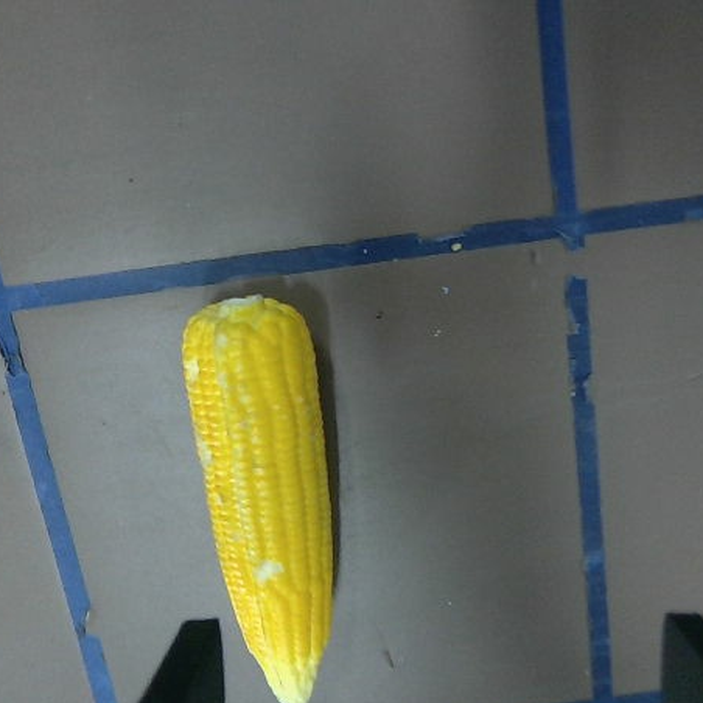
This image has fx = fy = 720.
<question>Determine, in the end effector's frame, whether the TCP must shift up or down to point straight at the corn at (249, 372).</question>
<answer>up</answer>
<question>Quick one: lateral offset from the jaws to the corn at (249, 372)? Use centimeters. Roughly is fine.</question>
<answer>left: 6 centimeters</answer>
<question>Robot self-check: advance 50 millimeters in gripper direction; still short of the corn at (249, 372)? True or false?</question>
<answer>true</answer>
